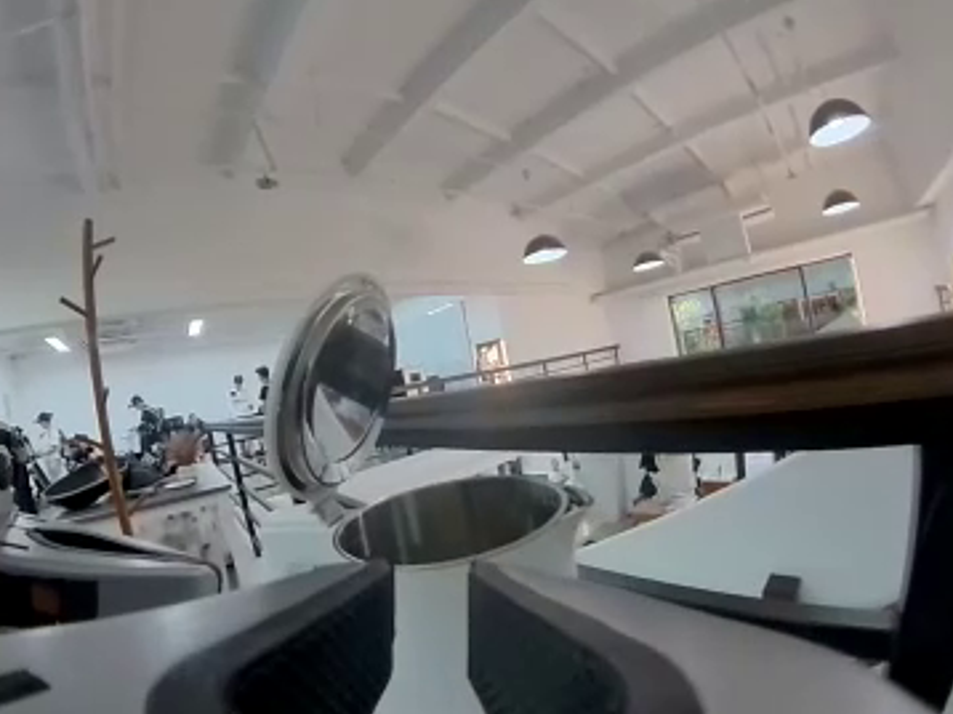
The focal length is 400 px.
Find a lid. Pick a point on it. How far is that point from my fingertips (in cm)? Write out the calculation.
Where the fingertips would meet: pixel (410, 561), depth ~ 10.7 cm
Lid: pixel (331, 387), depth ~ 20.4 cm
Forward = object depth - fingertip depth = 20.4 - 10.7 = 9.7 cm
Right of the fingertips ~ -4.7 cm
Down from the fingertips ~ -4.5 cm
Distance = sqrt(forward**2 + right**2 + down**2) = sqrt(9.7**2 + (-4.7)**2 + (-4.5)**2) = 11.7 cm
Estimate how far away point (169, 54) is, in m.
2.151
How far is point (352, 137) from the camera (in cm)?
393.3
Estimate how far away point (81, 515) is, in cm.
133.1
